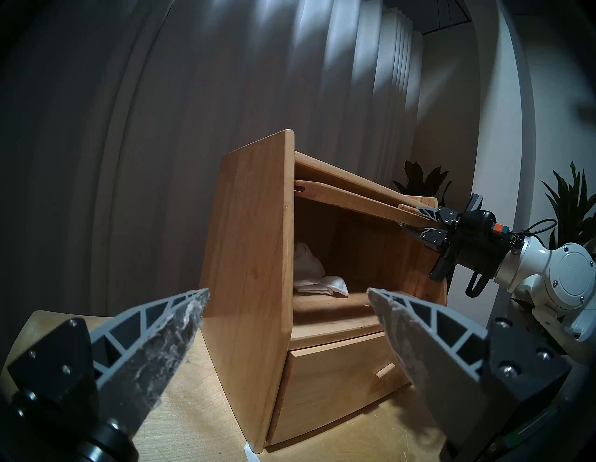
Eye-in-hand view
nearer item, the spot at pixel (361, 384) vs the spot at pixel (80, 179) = The spot at pixel (361, 384)
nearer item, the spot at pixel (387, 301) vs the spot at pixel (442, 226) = The spot at pixel (387, 301)
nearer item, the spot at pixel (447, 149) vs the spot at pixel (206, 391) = The spot at pixel (206, 391)
